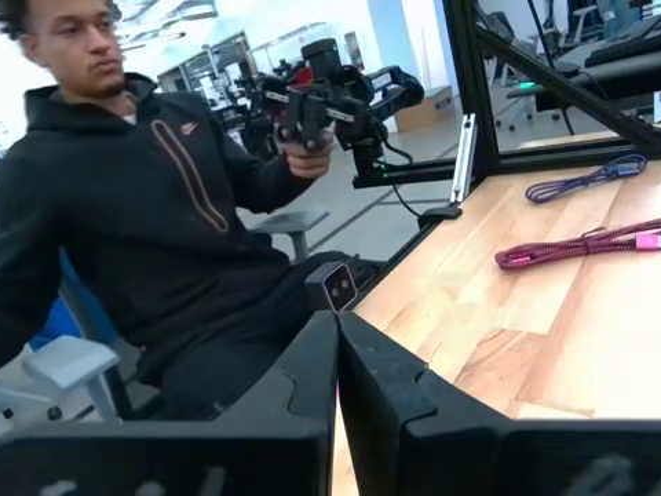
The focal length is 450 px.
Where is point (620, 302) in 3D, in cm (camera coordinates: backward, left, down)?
(-38.5, -23.8, 4.5)

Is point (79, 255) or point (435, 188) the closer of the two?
point (79, 255)

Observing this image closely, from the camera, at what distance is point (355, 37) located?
4492mm

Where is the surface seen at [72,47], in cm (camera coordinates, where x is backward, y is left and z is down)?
(-54.5, 33.0, -25.7)

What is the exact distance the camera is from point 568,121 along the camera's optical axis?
855mm

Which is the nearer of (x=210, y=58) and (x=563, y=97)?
(x=563, y=97)

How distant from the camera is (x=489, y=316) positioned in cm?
41.7

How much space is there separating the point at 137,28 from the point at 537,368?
4697 millimetres

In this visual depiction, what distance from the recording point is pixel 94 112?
57.2 centimetres

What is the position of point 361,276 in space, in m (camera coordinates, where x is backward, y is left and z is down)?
(-0.524, -0.035, 0.033)

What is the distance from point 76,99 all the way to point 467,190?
59.0 centimetres

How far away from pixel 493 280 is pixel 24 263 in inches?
21.14

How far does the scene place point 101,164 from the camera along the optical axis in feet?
1.817

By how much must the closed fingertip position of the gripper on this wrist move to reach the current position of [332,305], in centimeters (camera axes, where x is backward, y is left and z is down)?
(-36.2, 0.1, 4.1)

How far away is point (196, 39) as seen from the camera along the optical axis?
164.10 inches

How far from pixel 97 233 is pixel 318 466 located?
23.51 inches

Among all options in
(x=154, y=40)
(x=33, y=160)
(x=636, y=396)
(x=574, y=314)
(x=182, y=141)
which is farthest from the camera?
(x=154, y=40)

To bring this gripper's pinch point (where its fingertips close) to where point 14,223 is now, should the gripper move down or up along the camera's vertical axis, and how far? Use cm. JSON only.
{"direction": "up", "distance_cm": 4.9}

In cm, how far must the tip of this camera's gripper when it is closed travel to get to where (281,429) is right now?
7.5

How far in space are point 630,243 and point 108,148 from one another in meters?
0.604

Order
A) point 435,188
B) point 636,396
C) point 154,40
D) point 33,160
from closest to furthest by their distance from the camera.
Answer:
point 636,396
point 33,160
point 435,188
point 154,40

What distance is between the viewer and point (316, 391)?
0.215 ft

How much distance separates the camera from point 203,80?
4.238m

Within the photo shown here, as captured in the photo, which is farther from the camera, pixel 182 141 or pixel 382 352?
pixel 182 141

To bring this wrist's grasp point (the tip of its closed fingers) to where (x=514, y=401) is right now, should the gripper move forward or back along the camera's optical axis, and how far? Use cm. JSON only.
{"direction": "forward", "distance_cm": 20.8}

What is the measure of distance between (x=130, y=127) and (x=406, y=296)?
1.393 feet

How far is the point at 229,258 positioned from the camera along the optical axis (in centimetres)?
62.8
